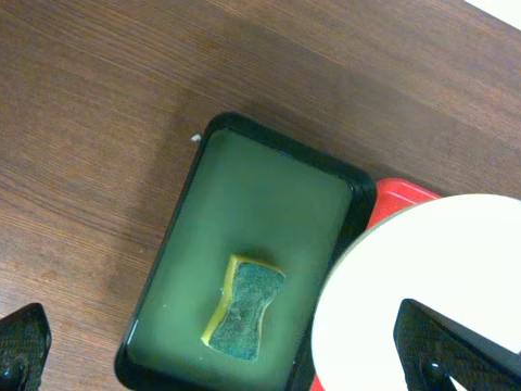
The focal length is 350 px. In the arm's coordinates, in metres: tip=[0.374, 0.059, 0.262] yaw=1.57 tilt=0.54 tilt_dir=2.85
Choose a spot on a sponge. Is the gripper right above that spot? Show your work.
Sponge: at (253, 280)
Spot straight below the gripper: (178, 245)
Gap right in the image ≈ 0.072 m
Gap up in the image ≈ -0.033 m
Image right, in the arm's axes = (cos(yaw), sin(yaw)) = (cos(1.57), sin(1.57)) = (0.001, 1.000)
Image up, in the arm's axes = (-sin(yaw), cos(yaw)) = (-1.000, 0.001)
Move = gap right × image right + gap up × image up = 0.072 × (0.001, 1.000) + (-0.033) × (-1.000, 0.001) = (0.033, 0.072) m
Goal = tip + move = (0.374, 0.059) + (0.033, 0.072) = (0.407, 0.131) m
Length of the move = √(0.033² + 0.072²) = 0.079 m
Lined up (within 0.02 m)? 0.079 ≥ 0.02, so no
